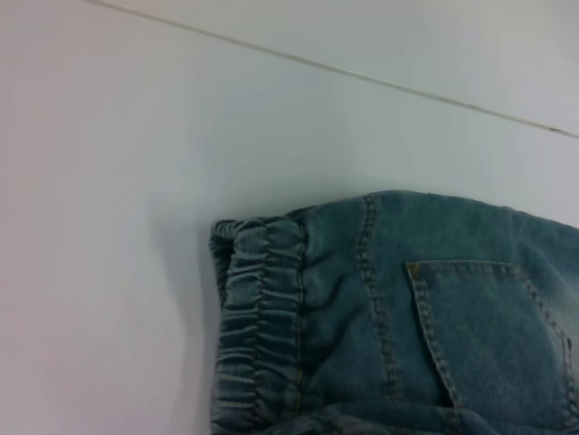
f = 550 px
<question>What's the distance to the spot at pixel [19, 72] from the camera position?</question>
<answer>10.9 inches</answer>
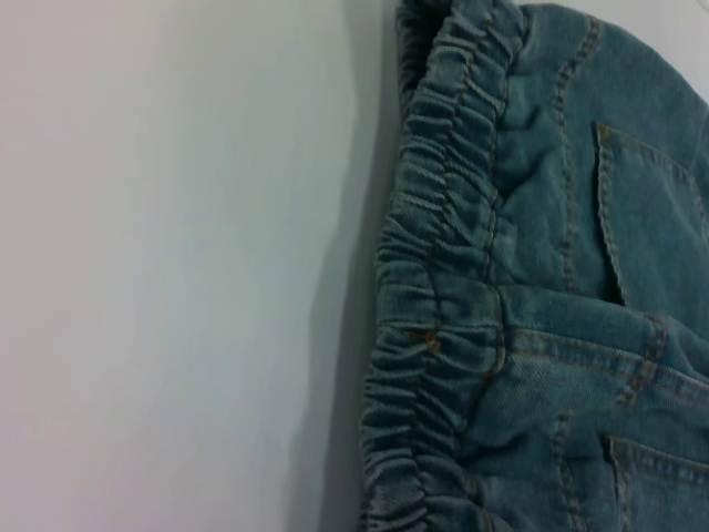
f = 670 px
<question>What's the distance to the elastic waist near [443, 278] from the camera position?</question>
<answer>10.0 inches</answer>
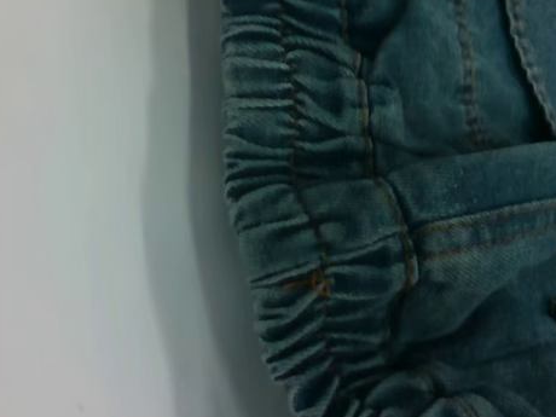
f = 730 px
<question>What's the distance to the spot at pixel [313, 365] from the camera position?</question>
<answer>8.5 inches</answer>
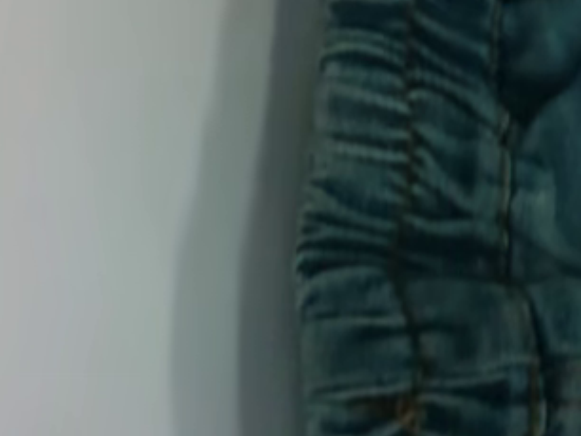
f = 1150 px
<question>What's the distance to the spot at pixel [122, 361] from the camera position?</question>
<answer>8.7 inches</answer>
